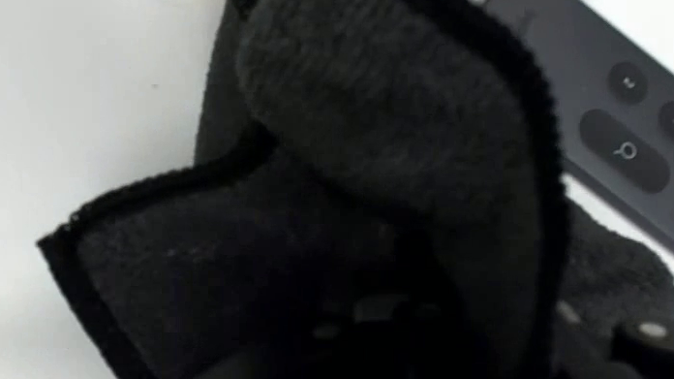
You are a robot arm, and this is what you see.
camera depth of the surface at 155,167: 18.8 cm
range to the surface at 109,97: 18.8 cm
foreground pick, the surface at 581,274 vs the surface at 243,373: the surface at 243,373
distance from camera to the surface at 533,0: 21.9 cm
depth of the surface at 157,6: 19.5 cm
the surface at 527,7 distance from viewpoint: 21.8 cm
the surface at 527,7–the surface at 581,274 distance: 10.1 cm
